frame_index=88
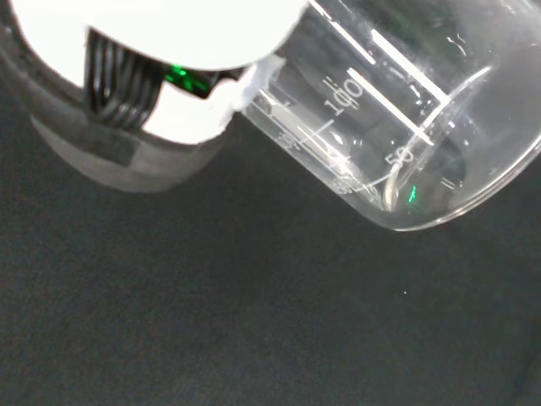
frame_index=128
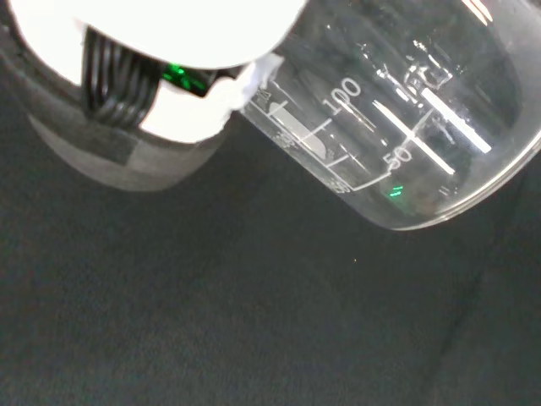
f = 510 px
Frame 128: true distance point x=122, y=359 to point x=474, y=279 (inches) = 8.4
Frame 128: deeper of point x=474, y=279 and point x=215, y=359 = point x=474, y=279
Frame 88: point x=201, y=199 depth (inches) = 10.2
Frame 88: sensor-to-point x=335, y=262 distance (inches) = 10.6
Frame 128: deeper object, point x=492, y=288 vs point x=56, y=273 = point x=492, y=288
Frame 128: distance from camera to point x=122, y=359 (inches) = 10.3
